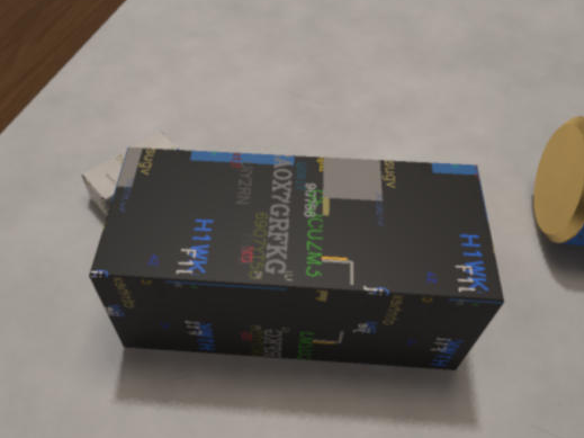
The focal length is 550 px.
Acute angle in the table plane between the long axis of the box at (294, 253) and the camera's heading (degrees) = 90
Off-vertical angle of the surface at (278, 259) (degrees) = 90
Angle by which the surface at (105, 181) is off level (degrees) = 0
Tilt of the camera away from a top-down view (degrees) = 39
